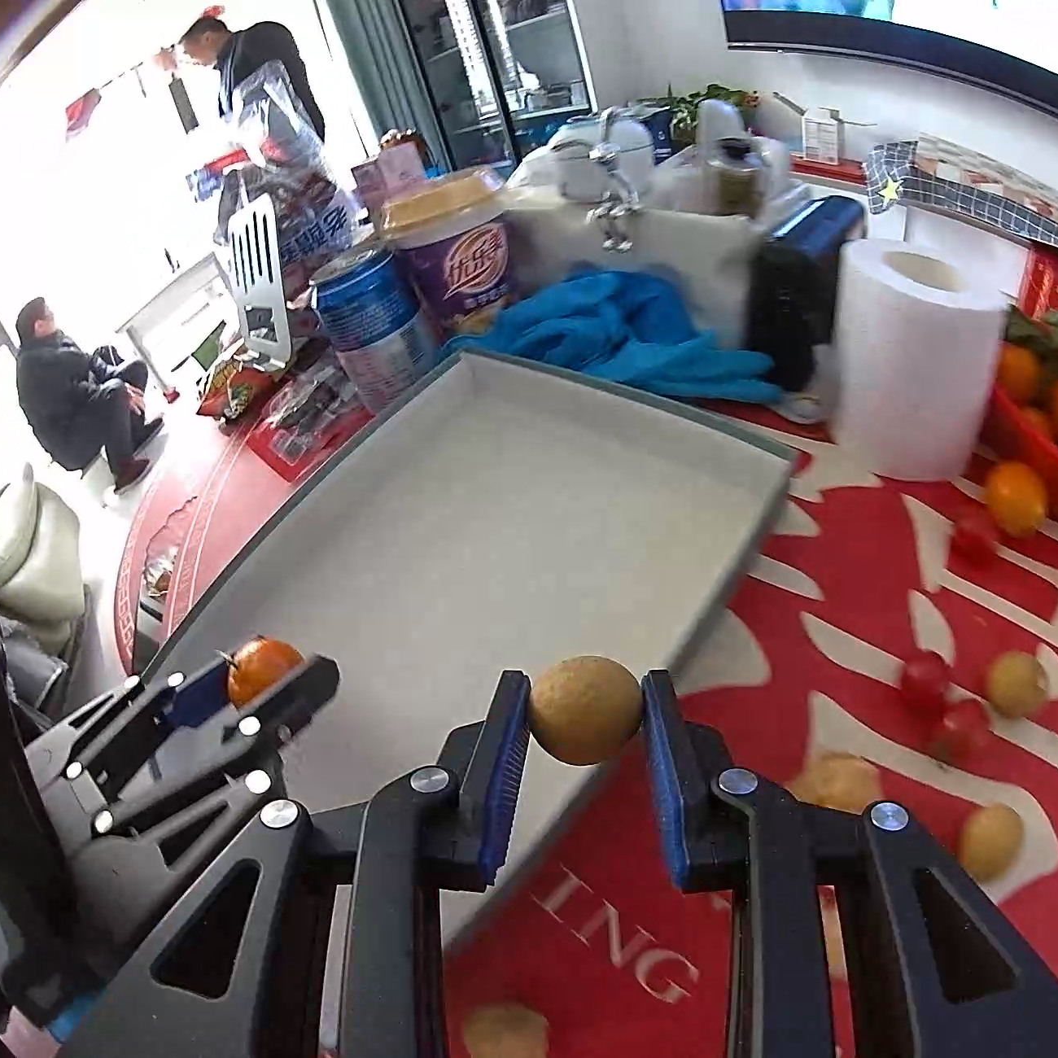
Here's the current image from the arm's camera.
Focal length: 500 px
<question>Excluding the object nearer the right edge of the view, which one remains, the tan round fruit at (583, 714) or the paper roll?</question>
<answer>the tan round fruit</answer>
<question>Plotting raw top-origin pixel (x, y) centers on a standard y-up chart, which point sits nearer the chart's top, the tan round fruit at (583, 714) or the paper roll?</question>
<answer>the tan round fruit</answer>
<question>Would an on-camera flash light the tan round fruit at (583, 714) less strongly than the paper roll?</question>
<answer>no</answer>
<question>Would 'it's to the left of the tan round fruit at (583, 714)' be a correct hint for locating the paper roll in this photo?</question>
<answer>no</answer>
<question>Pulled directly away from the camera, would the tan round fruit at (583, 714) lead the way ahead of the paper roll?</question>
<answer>no</answer>
